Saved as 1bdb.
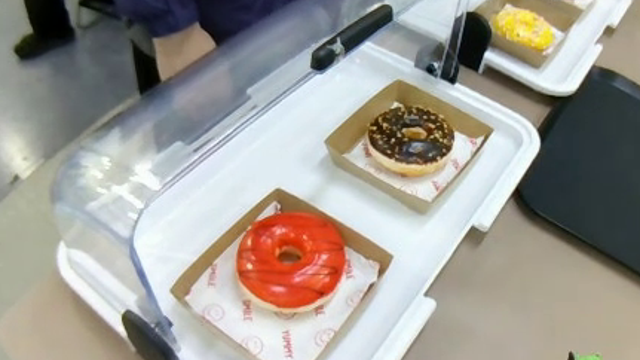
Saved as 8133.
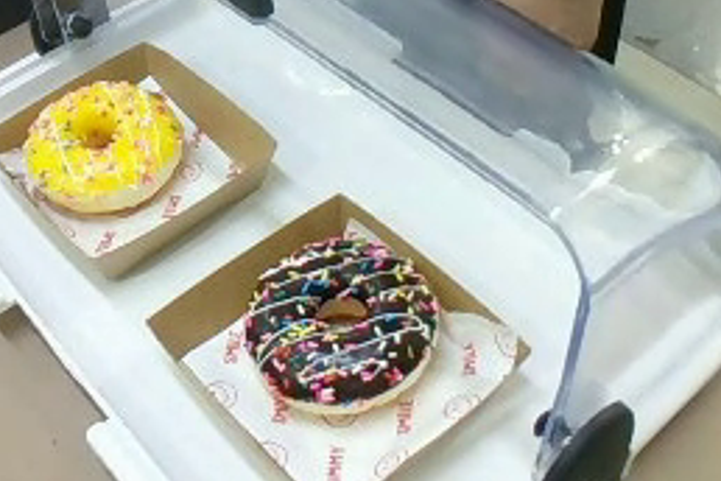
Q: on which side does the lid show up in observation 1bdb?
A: left
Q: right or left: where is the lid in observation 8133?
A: right
